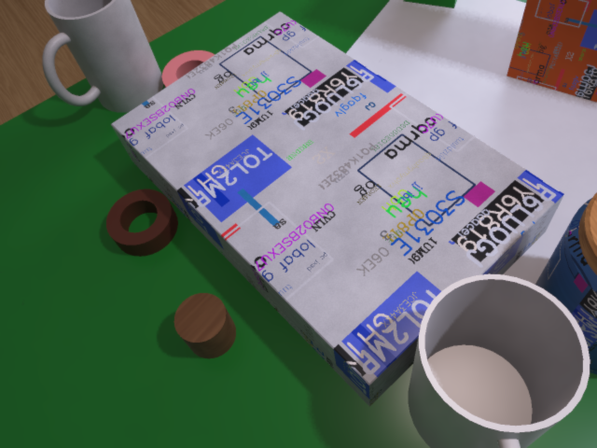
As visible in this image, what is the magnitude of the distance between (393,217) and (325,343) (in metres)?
0.10

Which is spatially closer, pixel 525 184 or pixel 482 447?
pixel 482 447

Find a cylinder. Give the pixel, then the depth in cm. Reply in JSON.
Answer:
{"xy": [205, 325], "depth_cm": 38.4}

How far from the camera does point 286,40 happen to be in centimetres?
50.3

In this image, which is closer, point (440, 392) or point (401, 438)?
point (440, 392)

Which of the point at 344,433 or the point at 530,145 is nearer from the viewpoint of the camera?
the point at 344,433

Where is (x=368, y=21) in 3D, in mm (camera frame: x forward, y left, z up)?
(585, -75, 215)

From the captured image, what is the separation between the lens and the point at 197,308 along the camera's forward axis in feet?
1.28

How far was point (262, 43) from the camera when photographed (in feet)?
1.66

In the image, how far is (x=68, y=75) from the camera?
1929 mm

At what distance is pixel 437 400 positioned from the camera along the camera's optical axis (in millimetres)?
279

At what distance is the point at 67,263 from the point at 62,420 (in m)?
0.13

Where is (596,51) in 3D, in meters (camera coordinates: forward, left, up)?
(0.453, -0.245, 0.141)

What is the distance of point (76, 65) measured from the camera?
6.401ft

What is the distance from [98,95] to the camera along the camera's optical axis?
53.5 centimetres

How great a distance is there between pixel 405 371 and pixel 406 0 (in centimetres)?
40.3

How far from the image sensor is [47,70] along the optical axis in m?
0.48

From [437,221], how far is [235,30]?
0.34 meters
